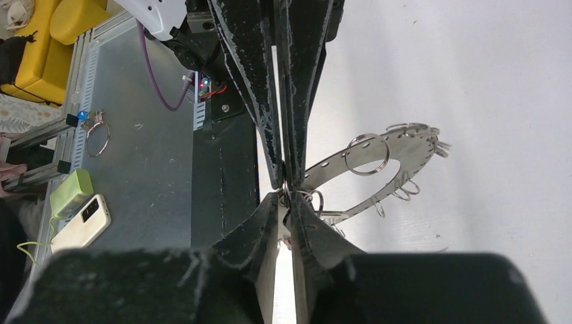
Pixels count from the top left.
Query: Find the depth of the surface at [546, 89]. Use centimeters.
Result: 33.3 cm
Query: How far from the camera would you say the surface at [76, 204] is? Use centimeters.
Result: 62.3 cm
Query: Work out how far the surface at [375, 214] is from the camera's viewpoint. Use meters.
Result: 0.375 m
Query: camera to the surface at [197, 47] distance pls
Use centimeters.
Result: 47.3 cm
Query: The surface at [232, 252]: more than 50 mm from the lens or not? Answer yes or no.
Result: yes
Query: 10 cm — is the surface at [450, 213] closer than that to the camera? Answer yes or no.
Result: no
